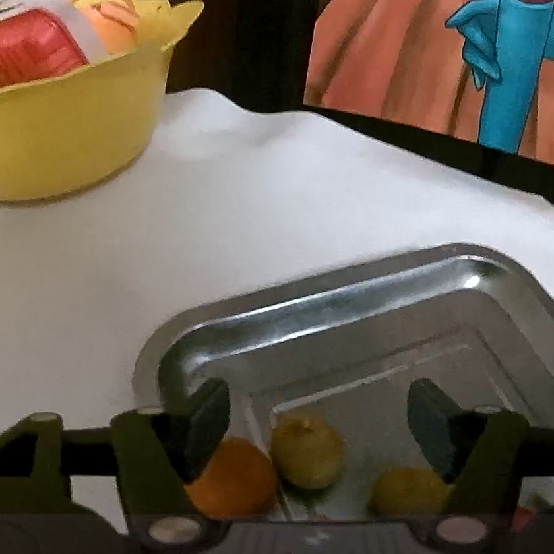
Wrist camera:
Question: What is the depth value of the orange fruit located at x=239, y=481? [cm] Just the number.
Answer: 14.9

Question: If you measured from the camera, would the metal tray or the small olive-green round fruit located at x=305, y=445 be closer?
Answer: small olive-green round fruit

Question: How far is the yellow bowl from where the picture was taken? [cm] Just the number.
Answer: 22.1

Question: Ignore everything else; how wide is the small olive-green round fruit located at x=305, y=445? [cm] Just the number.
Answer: 2.7

